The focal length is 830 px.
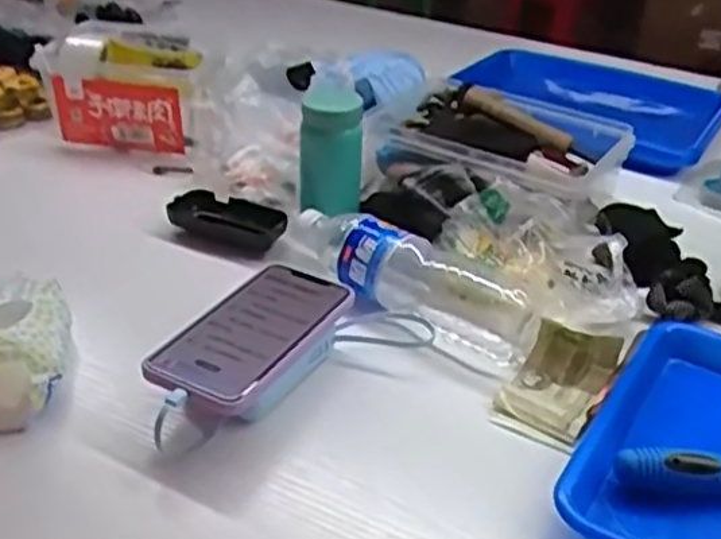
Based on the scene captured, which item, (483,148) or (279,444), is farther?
(483,148)

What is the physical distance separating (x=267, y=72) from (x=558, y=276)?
1.246 ft

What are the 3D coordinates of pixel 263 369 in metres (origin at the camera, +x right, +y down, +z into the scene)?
(-0.064, 0.066, 0.546)

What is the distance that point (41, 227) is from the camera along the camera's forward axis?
1.089m

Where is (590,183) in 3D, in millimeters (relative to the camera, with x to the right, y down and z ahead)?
(223, -83, 797)

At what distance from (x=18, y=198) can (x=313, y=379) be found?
56.7cm

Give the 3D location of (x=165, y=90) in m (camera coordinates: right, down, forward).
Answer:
(-0.221, -0.202, 0.936)

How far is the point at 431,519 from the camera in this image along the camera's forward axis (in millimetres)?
514

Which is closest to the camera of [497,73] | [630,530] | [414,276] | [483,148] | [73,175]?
[630,530]

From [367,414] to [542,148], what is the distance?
1.402 ft

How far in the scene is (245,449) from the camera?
21.90 inches

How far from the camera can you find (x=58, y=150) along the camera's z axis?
0.941 m

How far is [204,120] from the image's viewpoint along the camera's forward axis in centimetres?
101.4

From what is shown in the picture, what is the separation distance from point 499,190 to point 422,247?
8.1cm

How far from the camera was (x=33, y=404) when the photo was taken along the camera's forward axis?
0.543 metres

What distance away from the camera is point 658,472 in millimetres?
511

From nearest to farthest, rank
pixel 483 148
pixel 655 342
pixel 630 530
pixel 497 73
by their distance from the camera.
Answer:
1. pixel 630 530
2. pixel 655 342
3. pixel 483 148
4. pixel 497 73

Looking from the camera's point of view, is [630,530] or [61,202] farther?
[61,202]

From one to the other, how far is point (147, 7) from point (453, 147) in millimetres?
921

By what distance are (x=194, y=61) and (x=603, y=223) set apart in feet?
1.684

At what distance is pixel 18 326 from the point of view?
1.848 ft

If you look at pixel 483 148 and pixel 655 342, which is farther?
pixel 483 148

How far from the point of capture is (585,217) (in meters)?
0.829
